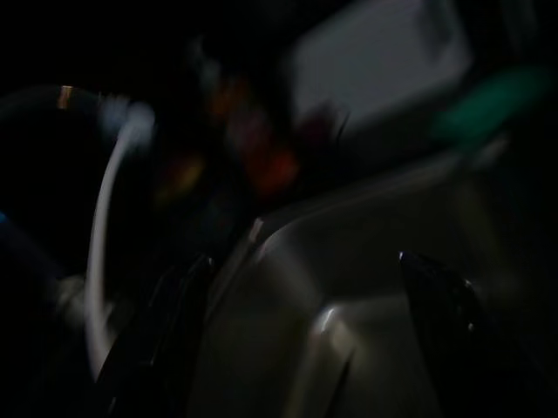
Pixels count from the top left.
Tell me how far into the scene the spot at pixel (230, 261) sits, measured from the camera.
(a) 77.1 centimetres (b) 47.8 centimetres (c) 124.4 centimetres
(b)

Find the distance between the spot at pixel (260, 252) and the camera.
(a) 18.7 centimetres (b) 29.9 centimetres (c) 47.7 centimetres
(c)

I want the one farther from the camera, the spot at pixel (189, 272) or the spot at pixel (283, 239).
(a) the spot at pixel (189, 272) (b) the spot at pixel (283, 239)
(b)

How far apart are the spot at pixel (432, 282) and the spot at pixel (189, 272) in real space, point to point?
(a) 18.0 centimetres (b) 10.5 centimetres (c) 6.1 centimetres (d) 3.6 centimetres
(c)

